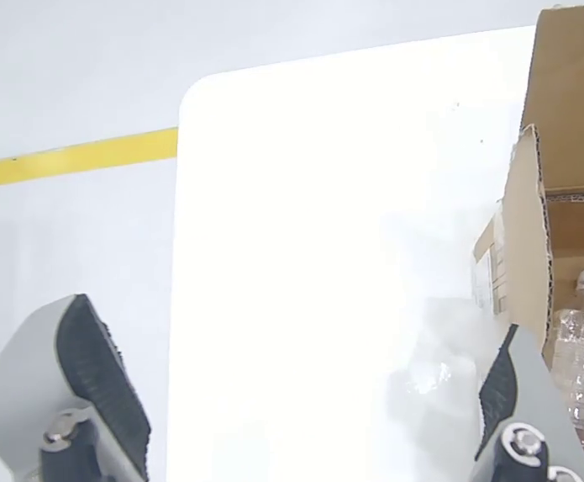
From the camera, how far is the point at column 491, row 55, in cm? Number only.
50.8
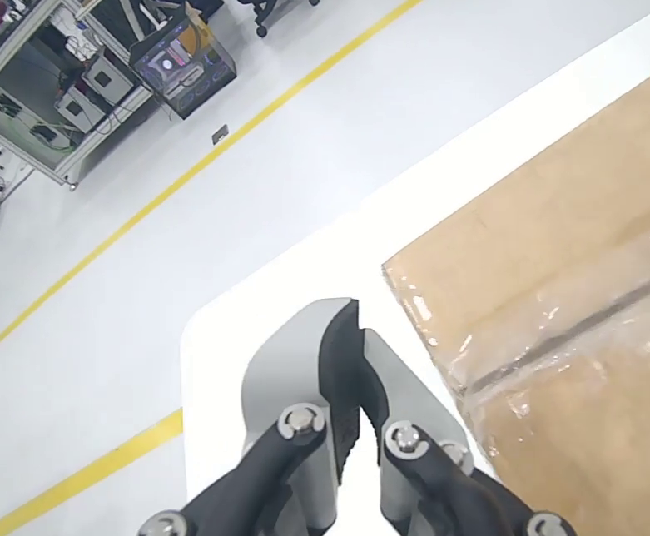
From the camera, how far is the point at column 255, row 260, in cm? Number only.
171.4
